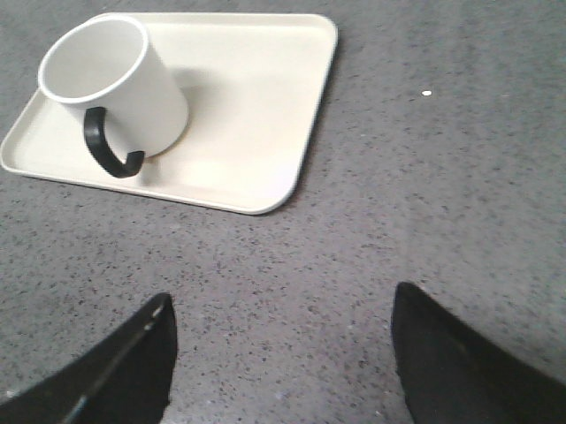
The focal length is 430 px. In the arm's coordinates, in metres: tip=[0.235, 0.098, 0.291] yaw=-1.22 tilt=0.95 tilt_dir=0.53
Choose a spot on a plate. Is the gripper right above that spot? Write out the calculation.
Plate: pixel (256, 107)
Spot straight below the gripper: (364, 408)
Error right in the image ~ -0.068 m
Error up in the image ~ 0.251 m
Image right, in the arm's axes = (cos(yaw), sin(yaw)) = (cos(-1.22), sin(-1.22)) = (0.344, -0.939)
Image up, in the arm's axes = (-sin(yaw), cos(yaw)) = (0.939, 0.344)
Move = error right * image right + error up * image up = -0.068 * (0.344, -0.939) + 0.251 * (0.939, 0.344) = (0.212, 0.150) m
Goal = tip + move = (0.235, 0.098) + (0.212, 0.150) = (0.447, 0.248) m
Distance to move = sqrt(0.212**2 + 0.150**2) = 0.260 m
Lined up (within 0.02 m)? 0.260 >= 0.02, so no
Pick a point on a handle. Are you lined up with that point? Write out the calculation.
Handle: pixel (108, 151)
Spot straight below the gripper: (364, 408)
Error right in the image ~ -0.162 m
Error up in the image ~ 0.172 m
Image right, in the arm's axes = (cos(yaw), sin(yaw)) = (cos(-1.22), sin(-1.22)) = (0.344, -0.939)
Image up, in the arm's axes = (-sin(yaw), cos(yaw)) = (0.939, 0.344)
Move = error right * image right + error up * image up = -0.162 * (0.344, -0.939) + 0.172 * (0.939, 0.344) = (0.106, 0.211) m
Goal = tip + move = (0.235, 0.098) + (0.106, 0.211) = (0.341, 0.309) m
Distance to move = sqrt(0.106**2 + 0.211**2) = 0.236 m
Lined up (within 0.02 m)? 0.236 >= 0.02, so no
